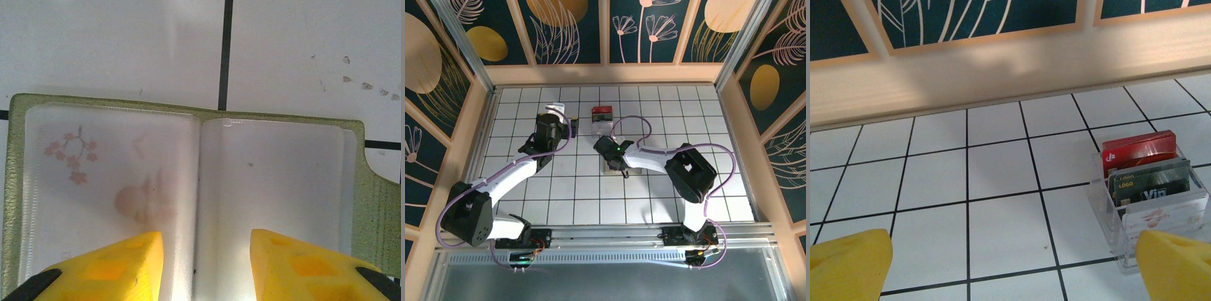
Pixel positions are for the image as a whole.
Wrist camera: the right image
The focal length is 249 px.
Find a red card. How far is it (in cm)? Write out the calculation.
Pixel: (1139, 150)
Opposite edges: (1102, 160), (1176, 146)
Apparent span = √((1176 − 1102)² + (160 − 146)²) = 75 px
True span ≈ 8.5 cm
Distance = focal length × true span / apparent span = 249 × 8.5 / 75 = 28.2 cm
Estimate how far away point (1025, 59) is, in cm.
44.7
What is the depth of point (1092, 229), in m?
0.294
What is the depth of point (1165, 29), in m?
0.437
